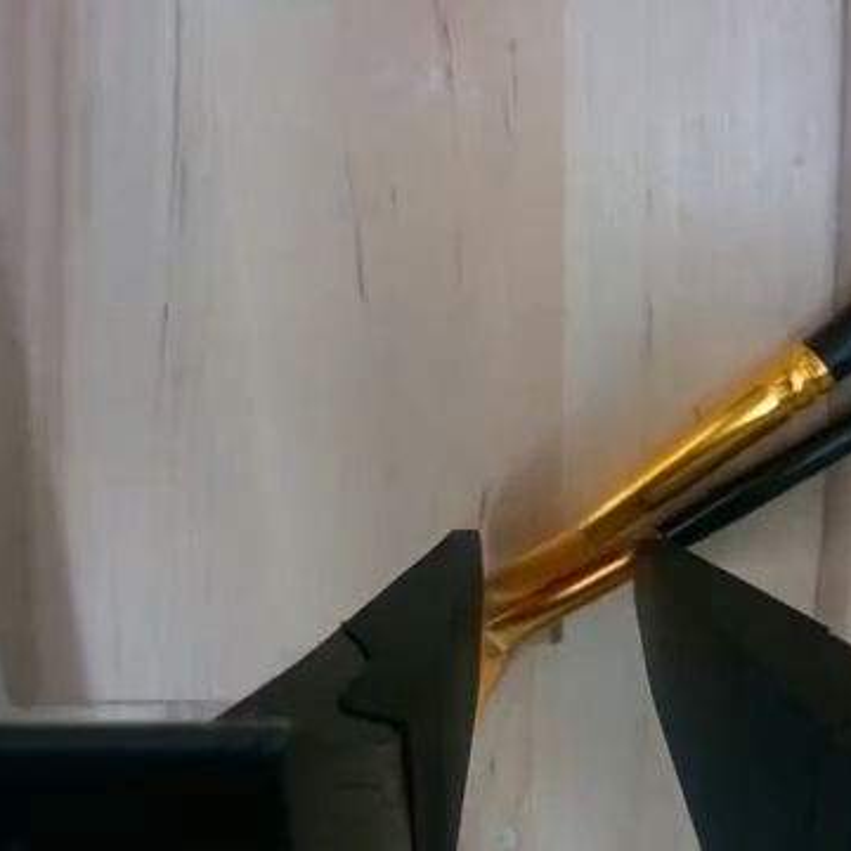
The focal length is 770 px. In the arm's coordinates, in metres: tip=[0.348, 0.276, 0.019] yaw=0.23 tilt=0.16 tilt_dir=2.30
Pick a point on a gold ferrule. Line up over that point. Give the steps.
Gold ferrule: pixel (570, 568)
Where the gripper would land: (562, 563)
Offset right in the picture ≈ 0.001 m
Offset up in the picture ≈ 0.000 m
Picture right, in the arm's axes = (cos(yaw), sin(yaw)) = (cos(0.23), sin(0.23)) = (0.974, 0.228)
Picture up, in the arm's axes = (-sin(yaw), cos(yaw)) = (-0.228, 0.974)
Move = offset right * picture right + offset up * picture up = 0.001 * (0.974, 0.228) + 0.000 * (-0.228, 0.974) = (0.001, 0.000) m
Target = tip + move = (0.348, 0.276) + (0.001, 0.000) = (0.349, 0.276) m
Length of the move = sqrt(0.001^2 + 0.000^2) = 0.001 m
Lined up before moving (within 0.02 m)? 0.001 < 0.02, so yes
